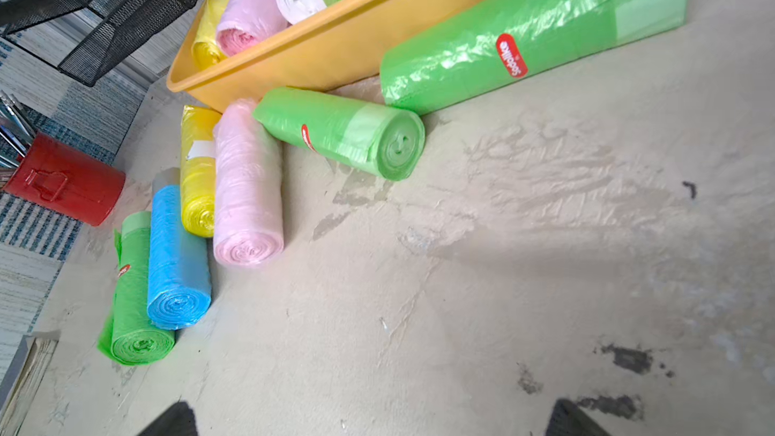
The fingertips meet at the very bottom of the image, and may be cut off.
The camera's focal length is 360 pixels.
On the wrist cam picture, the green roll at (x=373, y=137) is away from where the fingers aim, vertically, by 3.6 cm up.
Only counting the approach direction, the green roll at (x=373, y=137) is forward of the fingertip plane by 14.6 cm.
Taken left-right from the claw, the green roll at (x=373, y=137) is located 0.1 cm right.
